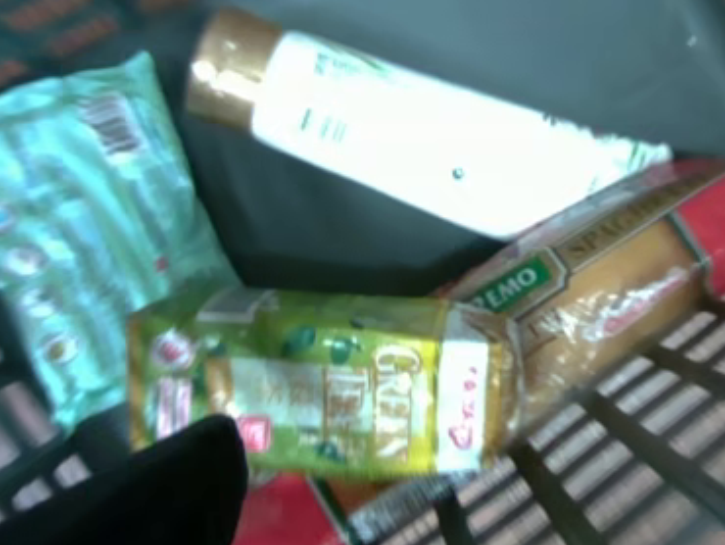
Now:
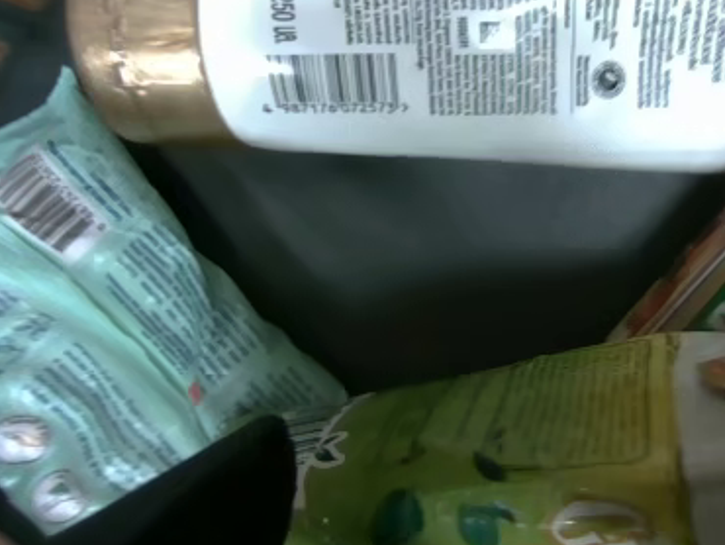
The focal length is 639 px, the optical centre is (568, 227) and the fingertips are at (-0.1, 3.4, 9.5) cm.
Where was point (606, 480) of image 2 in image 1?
[408, 340]
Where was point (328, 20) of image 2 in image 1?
[333, 99]
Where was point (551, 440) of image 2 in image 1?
[387, 322]
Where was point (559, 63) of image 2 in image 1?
[439, 159]
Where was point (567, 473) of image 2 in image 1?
[392, 334]
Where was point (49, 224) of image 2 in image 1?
[111, 138]
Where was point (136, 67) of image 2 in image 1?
[223, 81]
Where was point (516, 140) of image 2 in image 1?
[403, 188]
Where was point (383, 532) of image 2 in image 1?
[290, 341]
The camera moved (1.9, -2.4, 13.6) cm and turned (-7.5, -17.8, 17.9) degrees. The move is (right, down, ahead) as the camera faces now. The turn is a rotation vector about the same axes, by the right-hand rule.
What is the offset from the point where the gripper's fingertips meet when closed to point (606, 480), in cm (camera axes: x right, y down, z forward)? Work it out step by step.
In image 1: (408, 340)
Lens distortion: small
Without the rotation = (408, 340) rotated by (7.5, 17.8, -17.9) degrees = (636, 266)
Parallax in y = 266 − 480 = -214 px
Pixels from centre = 266 − 227 = 39 px
Depth = (focal length × move down − pixels from centre × move ahead) / parallax = (639 × (-2.4) − 39 × 13.6) / (-214) = (-1533.6 − 530.4) / (-214) = -2064 / (-214) = 9.6 cm
Right of the camera = (x − centre x) × depth / focal length = (606 − 568) × 9.6 / 639 = 0.6 cm
Down from the camera = (y − centre y) × depth / focal length = (480 − 227) × 9.6 / 639 = 3.8 cm
From the fingertips = (right, down, depth) − fingertips = (0.6, 3.8, 9.6) − (-0.1, 3.4, 9.5) = (0.7, 0.4, 0.1) cm
Would the fingertips close on that exact spot? yes
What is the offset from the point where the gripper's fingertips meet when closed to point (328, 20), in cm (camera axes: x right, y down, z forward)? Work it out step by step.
In image 1: (333, 99)
Lens distortion: small
Without the rotation = (333, 99) rotated by (7.5, 17.8, -17.9) degrees = (496, 68)
Parallax in x = 496 − 328 = 168 px
Pixels from centre = 496 − 568 = -72 px
Depth = (focal length × move right − pixels from centre × move ahead) / parallax = (639 × 1.9 − (-72) × 13.6) / 168 = (1214.1 − (-979.2)) / 168 = 2193.3 / 168 = 13.1 cm
Right of the camera = (x − centre x) × depth / focal length = (328 − 568) × 13.1 / 639 = -4.9 cm
Down from the camera = (y − centre y) × depth / focal length = (20 − 227) × 13.1 / 639 = -4.2 cm
From the fingertips = (right, down, depth) − fingertips = (-4.9, -4.2, 13.1) − (-0.1, 3.4, 9.5) = (-4.8, -7.6, 3.6) cm
Would the fingertips close on that exact spot? no
